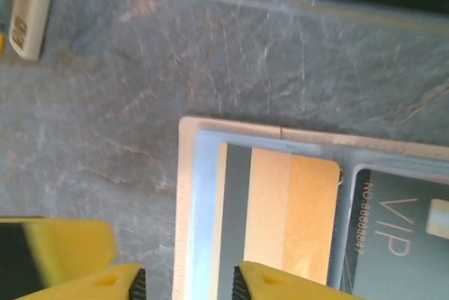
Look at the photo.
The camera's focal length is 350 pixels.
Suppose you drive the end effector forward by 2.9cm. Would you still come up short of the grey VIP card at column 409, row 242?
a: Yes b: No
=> b
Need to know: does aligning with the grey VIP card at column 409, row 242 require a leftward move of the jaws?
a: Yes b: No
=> b
